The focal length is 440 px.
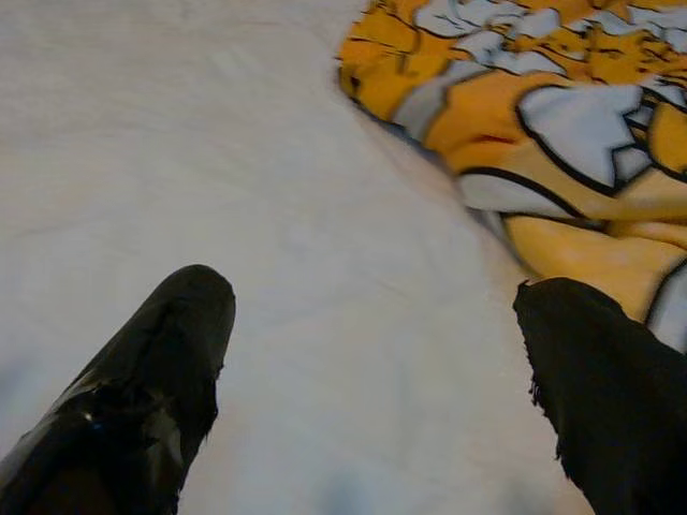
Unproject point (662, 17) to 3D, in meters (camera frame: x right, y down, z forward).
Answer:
(0.456, -0.335, 0.621)

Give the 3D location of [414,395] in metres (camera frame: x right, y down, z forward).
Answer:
(0.038, 0.074, 0.228)

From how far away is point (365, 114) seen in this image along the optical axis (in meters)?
0.419

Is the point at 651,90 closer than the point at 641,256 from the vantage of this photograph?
No

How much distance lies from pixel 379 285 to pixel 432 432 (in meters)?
0.094

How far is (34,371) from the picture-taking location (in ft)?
0.770

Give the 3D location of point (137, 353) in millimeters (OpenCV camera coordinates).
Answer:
(-31, 15, 67)

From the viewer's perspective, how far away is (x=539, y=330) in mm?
93

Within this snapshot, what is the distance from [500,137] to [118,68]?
1.361 feet

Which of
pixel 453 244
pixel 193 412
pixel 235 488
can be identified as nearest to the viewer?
pixel 193 412

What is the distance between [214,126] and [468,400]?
319mm

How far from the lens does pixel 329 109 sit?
0.425 meters

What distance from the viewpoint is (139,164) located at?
1.174ft

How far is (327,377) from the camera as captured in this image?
235 millimetres

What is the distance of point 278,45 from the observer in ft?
1.735

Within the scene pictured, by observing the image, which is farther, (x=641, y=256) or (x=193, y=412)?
(x=641, y=256)

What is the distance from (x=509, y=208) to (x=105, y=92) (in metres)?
0.401

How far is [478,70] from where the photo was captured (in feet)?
1.163

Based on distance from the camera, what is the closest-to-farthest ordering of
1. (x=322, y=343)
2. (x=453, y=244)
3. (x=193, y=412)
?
(x=193, y=412), (x=322, y=343), (x=453, y=244)

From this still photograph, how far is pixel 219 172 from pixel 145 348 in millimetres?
304

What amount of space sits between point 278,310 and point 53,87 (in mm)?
369

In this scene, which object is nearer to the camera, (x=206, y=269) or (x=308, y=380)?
(x=206, y=269)

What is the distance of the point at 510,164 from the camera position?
285 mm
